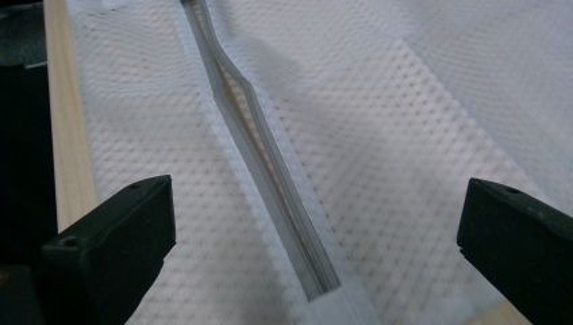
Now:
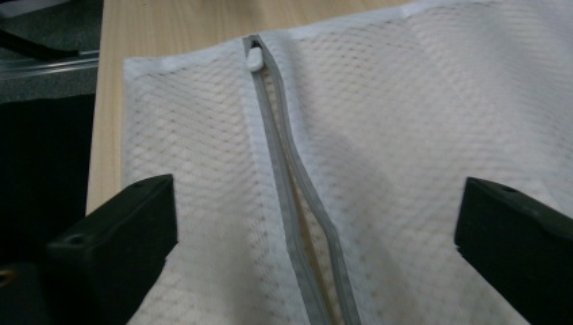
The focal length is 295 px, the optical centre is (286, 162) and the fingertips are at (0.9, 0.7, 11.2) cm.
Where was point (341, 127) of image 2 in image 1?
[258, 34]
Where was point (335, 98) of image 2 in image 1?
[253, 14]
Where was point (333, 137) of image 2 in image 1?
[253, 40]
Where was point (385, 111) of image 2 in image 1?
[294, 19]
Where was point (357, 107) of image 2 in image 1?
[271, 19]
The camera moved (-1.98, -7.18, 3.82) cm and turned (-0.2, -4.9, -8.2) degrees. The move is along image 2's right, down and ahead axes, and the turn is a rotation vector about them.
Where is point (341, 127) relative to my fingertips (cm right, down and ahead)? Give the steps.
Match in image 1: (258, 34)
Lens distortion: small
Corrected for the turn = (258, 34) rotated by (0.2, 4.9, 8.2) degrees = (302, 32)
Disparity in y = 32 - 127 = -95 px
Pixels from centre = 32 - 162 = -130 px
Depth = (focal length * move down - pixels from centre * move ahead) / disparity = (295 * (-7.18) - (-130) * 3.82) / (-95) = (-2118.1 - (-496.6)) / (-95) = -1621.5 / (-95) = 17.1 cm
Right of the camera = (x - centre x) * depth / focal length = (341 - 286) * 17.1 / 295 = 3.2 cm
Down from the camera = (y - centre y) * depth / focal length = (127 - 162) * 17.1 / 295 = -2.0 cm
Offset = (right, down, depth) - fingertips = (3.2, -2.0, 17.1) - (0.9, 0.7, 11.2) = (2.3, -2.7, 5.9) cm
Would the fingertips close on that exact spot? no
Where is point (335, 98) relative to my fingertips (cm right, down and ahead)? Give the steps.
Match in image 1: (253, 14)
Lens distortion: small
Corrected for the turn = (253, 14) rotated by (0.2, 4.9, 8.2) degrees = (300, 12)
Disparity in y = 12 - 98 = -86 px
Pixels from centre = 12 - 162 = -150 px
Depth = (focal length * move down - pixels from centre * move ahead) / disparity = (295 * (-7.18) - (-150) * 3.82) / (-86) = (-2118.1 - (-573)) / (-86) = -1545.1 / (-86) = 18.0 cm
Right of the camera = (x - centre x) * depth / focal length = (335 - 286) * 18.0 / 295 = 3.0 cm
Down from the camera = (y - centre y) * depth / focal length = (98 - 162) * 18.0 / 295 = -3.9 cm
Offset = (right, down, depth) - fingertips = (3.0, -3.9, 18.0) - (0.9, 0.7, 11.2) = (2.1, -4.6, 6.8) cm
Would the fingertips close on that exact spot? no
